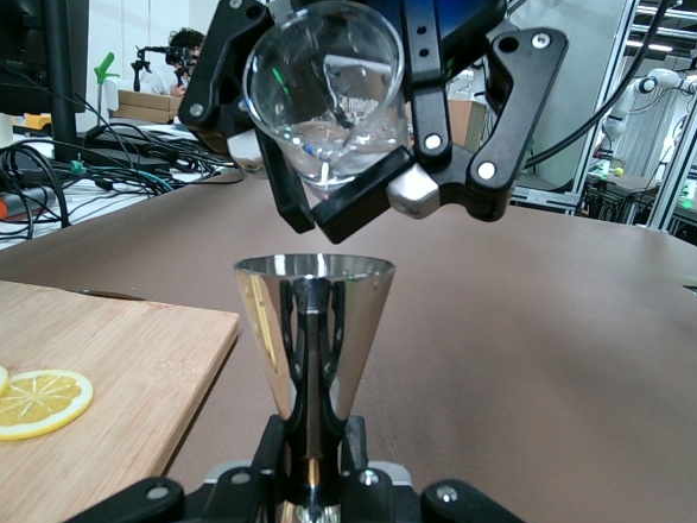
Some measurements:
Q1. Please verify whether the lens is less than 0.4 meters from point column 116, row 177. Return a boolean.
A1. false

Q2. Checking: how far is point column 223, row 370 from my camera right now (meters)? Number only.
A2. 0.344

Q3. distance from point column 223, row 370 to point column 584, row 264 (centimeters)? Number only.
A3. 70.6

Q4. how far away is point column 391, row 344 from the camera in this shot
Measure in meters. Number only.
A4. 0.426

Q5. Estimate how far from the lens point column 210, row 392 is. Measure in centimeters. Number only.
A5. 31.7

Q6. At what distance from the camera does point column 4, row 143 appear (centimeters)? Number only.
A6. 103.7

